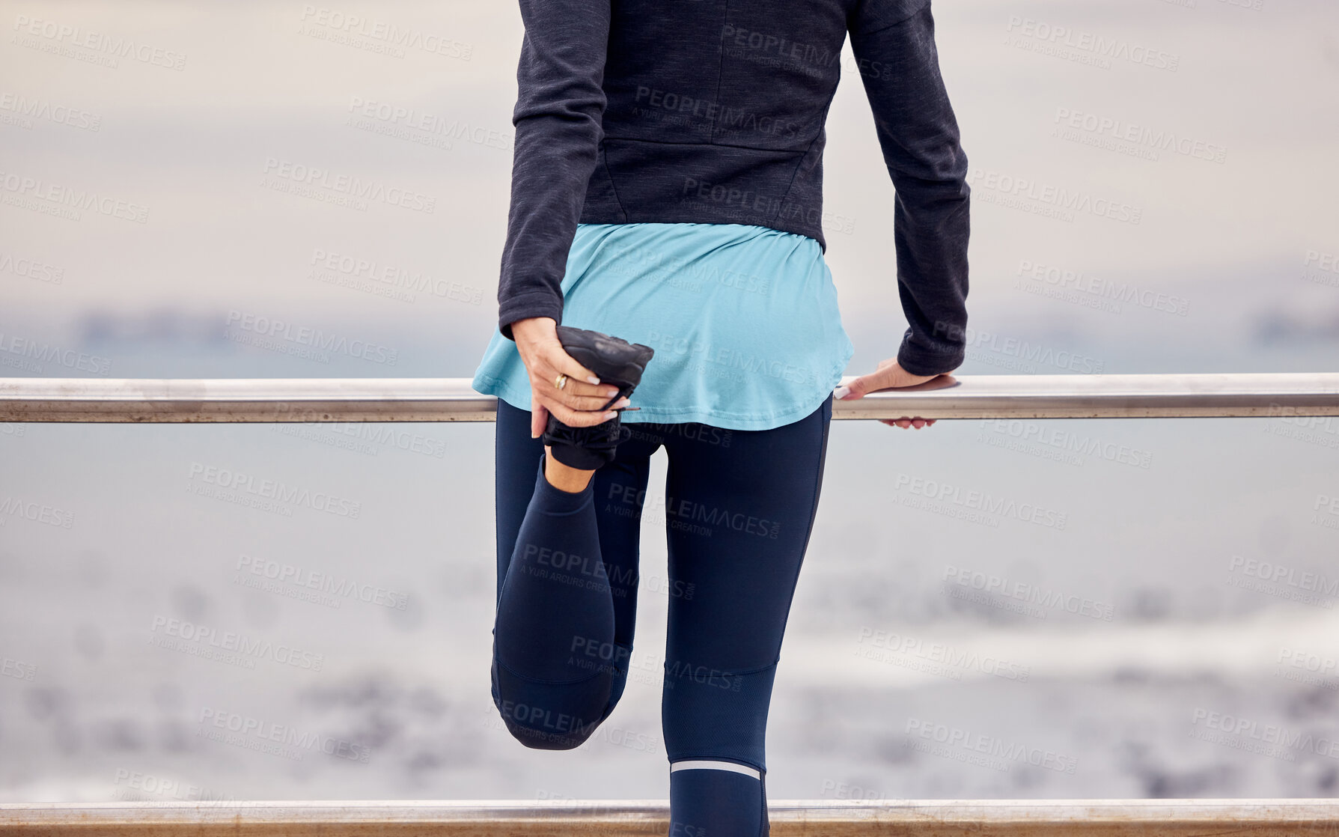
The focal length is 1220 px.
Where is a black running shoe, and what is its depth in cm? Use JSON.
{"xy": [608, 371], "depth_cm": 126.5}
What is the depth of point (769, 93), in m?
1.440
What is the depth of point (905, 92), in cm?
154.8
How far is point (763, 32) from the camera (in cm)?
141.2
